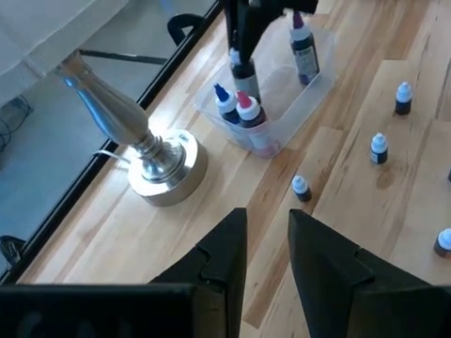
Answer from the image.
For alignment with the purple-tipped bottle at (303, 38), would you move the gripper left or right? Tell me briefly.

Hmm, right.

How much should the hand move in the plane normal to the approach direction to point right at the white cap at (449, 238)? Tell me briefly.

It's 184 millimeters right and 100 millimeters down.

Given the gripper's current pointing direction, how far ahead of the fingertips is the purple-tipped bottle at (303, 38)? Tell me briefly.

Around 370 millimeters to go.

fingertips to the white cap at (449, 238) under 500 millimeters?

Yes

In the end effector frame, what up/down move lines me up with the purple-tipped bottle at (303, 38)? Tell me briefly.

It's 88 millimeters up.

